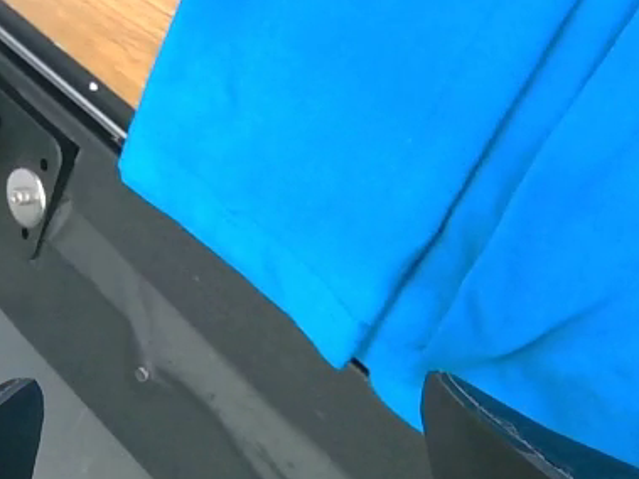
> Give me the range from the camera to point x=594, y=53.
roughly 18.8 cm
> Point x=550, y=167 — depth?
roughly 19.3 cm
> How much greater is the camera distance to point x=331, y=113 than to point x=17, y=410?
roughly 10.5 cm
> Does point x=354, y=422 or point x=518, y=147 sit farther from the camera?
point x=354, y=422
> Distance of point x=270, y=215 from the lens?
roughly 24.5 cm
